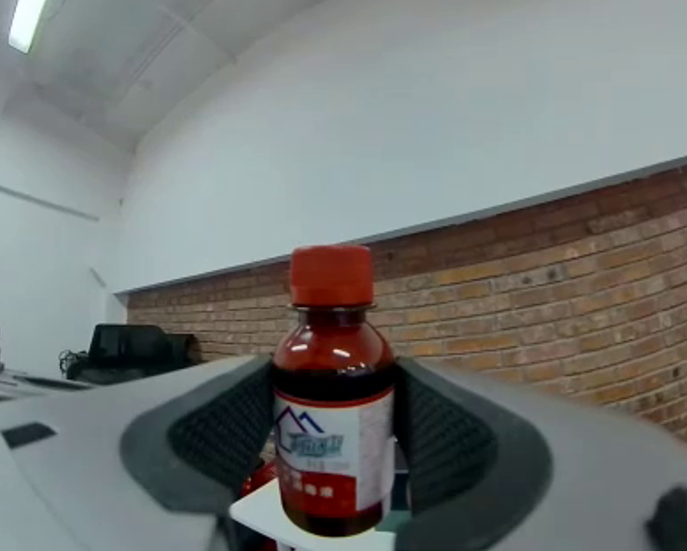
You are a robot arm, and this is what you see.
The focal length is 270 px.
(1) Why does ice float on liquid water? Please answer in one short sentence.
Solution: Ice floats because it is less dense than liquid water.
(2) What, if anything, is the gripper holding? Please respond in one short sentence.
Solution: The gripper is holding a small dark bottle with a red cap and a label.
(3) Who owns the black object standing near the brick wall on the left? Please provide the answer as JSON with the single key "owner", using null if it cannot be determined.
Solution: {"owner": null}
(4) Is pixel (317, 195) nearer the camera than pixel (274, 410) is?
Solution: No
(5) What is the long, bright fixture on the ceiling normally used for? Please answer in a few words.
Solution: Lighting the room.
